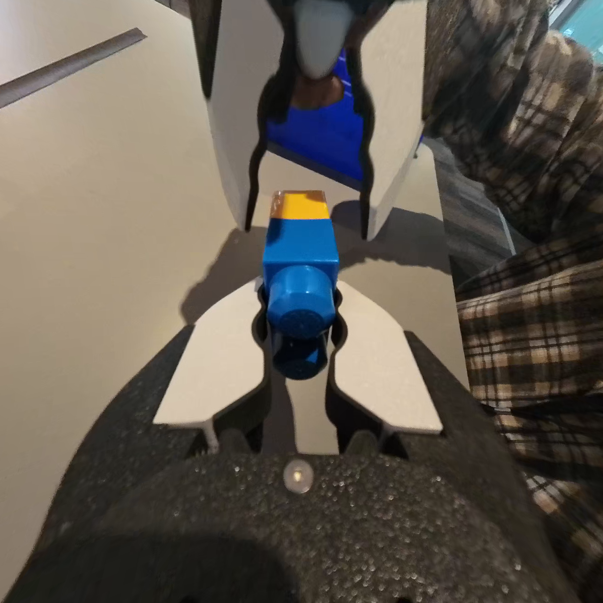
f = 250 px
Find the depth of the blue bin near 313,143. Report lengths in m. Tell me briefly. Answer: The camera is 0.385 meters from the blue bin near 313,143.
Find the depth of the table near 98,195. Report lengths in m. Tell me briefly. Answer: The camera is 0.253 meters from the table near 98,195.
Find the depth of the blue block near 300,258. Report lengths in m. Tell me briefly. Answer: The camera is 0.102 meters from the blue block near 300,258.
